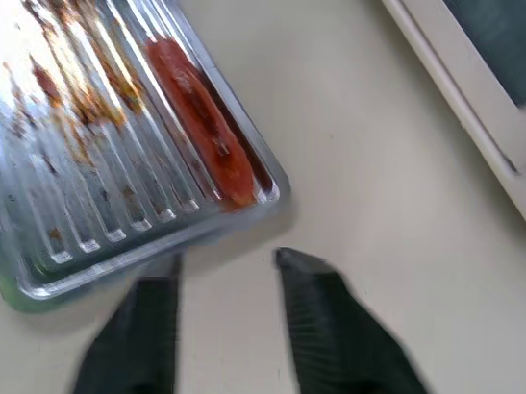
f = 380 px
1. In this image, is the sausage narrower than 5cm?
yes
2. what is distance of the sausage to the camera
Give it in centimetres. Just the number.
20.2
